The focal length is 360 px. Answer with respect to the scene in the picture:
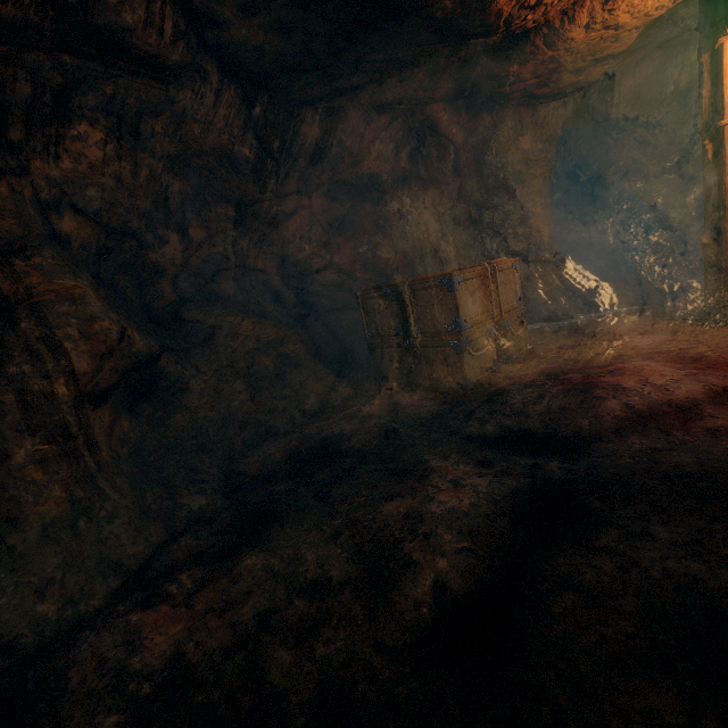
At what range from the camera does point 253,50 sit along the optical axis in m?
4.86

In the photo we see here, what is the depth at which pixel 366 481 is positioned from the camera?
3.44m

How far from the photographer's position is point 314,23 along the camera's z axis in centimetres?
456

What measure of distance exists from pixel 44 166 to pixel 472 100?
811 centimetres

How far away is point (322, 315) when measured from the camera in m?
8.77

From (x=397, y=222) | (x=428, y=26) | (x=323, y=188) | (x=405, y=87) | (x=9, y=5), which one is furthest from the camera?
(x=397, y=222)

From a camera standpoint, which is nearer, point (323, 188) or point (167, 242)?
point (167, 242)

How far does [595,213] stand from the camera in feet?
57.6

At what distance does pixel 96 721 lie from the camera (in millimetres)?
1765

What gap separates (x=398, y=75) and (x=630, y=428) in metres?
6.68

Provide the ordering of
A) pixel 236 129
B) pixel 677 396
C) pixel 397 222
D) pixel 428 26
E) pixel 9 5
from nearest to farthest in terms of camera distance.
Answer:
pixel 9 5 < pixel 677 396 < pixel 428 26 < pixel 236 129 < pixel 397 222

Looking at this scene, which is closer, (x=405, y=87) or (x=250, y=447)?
(x=250, y=447)

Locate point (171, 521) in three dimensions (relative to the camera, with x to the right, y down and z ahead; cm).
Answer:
(-174, 143, 329)

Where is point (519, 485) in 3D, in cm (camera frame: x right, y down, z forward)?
(122, 95, 285)

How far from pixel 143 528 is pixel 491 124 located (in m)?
10.1

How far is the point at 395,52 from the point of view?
18.1ft

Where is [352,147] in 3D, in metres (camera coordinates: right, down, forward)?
(-0.25, -4.56, 7.67)

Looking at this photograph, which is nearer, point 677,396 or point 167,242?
point 677,396

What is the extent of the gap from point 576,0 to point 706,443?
224 inches

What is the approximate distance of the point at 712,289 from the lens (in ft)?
19.0

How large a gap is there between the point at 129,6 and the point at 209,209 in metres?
3.16

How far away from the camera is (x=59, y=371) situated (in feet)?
10.4

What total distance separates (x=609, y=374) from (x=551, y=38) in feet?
16.4
